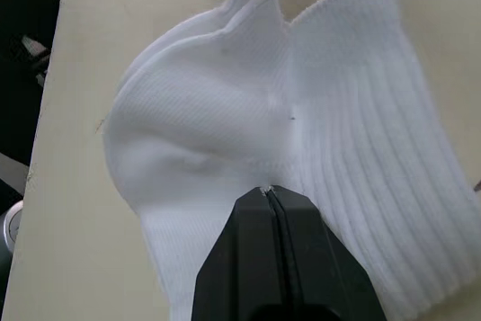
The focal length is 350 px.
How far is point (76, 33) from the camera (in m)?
0.230
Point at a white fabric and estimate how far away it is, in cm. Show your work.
Location: (244, 100)
Opposite edges: (139, 214), (434, 108)
Span in pixels = √((434 − 139)² + (214 − 108)²) = 313 px
Actual span ≈ 8.6 cm
Distance from the camera = focal length × actual span ÷ span in pixels = 350 × 8.6 ÷ 313 = 9.6 cm
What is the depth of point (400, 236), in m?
0.074
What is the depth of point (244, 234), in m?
0.068
